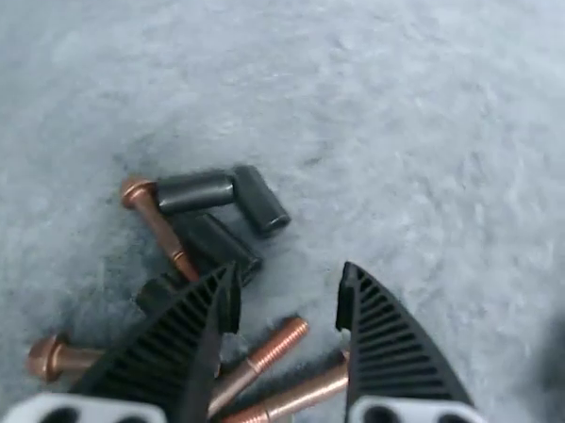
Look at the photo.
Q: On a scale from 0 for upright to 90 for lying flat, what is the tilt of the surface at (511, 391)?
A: ~90 degrees
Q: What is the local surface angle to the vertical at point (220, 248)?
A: ~79 degrees
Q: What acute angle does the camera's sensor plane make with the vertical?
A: ~63 degrees
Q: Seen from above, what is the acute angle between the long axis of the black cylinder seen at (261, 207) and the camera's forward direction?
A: ~36 degrees
